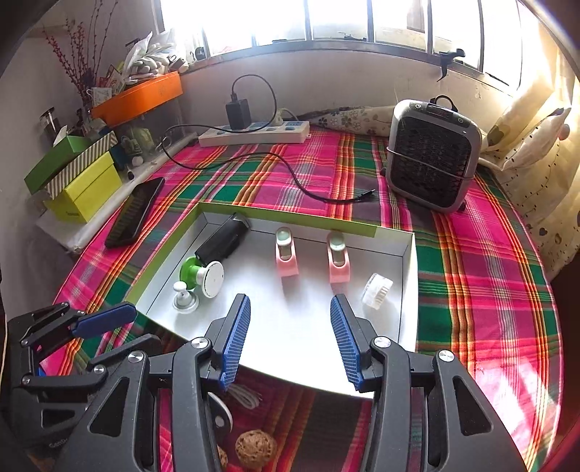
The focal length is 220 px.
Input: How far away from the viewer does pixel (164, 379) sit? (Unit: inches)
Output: 2.5
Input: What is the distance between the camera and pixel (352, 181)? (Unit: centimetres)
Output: 30.7
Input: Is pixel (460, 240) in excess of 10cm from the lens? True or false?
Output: true
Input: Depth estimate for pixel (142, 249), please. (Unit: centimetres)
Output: 26.0
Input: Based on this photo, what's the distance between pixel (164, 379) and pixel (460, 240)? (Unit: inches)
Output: 12.0
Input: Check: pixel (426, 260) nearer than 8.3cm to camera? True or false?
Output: false
